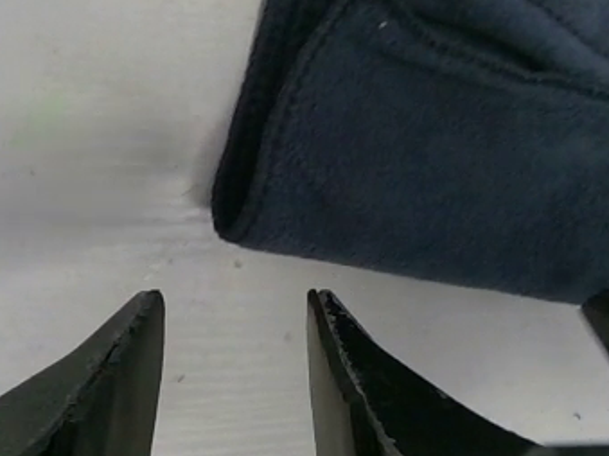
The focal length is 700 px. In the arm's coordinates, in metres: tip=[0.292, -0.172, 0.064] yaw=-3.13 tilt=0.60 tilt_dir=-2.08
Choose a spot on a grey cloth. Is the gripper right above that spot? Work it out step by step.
Grey cloth: at (466, 112)
Spot straight below the gripper: (181, 213)
Error right in the picture ≈ 0.083 m
Error up in the picture ≈ 0.025 m
Picture right, in the arm's axes = (cos(yaw), sin(yaw)) = (cos(-3.13), sin(-3.13)) = (-1.000, -0.012)
Picture up, in the arm's axes = (-sin(yaw), cos(yaw)) = (0.012, -1.000)
Move = error right · picture right + error up · picture up = 0.083 · (-1.000, -0.012) + 0.025 · (0.012, -1.000) = (-0.083, -0.026) m
Goal = tip + move = (0.292, -0.172) + (-0.083, -0.026) = (0.209, -0.198) m
Length of the move = √((-0.083)² + (-0.026)²) = 0.087 m
Lined up (within 0.02 m)? 0.087 ≥ 0.02, so no
